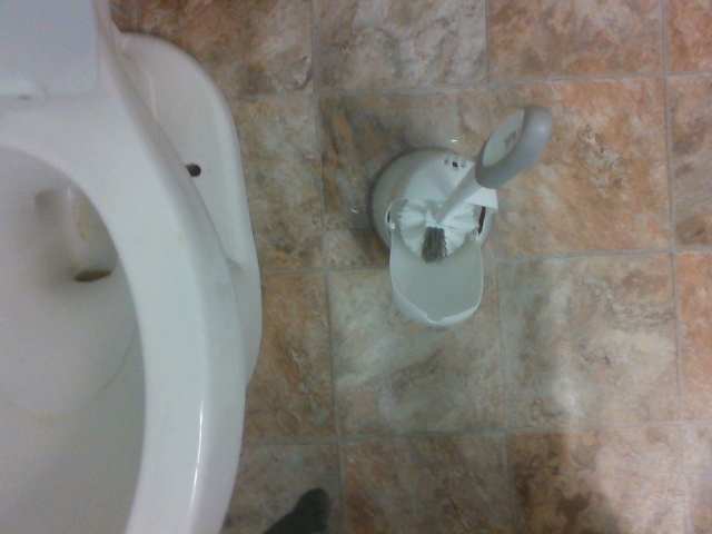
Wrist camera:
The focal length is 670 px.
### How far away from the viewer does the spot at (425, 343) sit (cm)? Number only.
76.1

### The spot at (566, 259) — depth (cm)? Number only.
75.2

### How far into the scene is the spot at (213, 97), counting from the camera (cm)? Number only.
75.0

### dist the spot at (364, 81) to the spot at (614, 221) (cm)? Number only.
31.9

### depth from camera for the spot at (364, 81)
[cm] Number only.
75.9

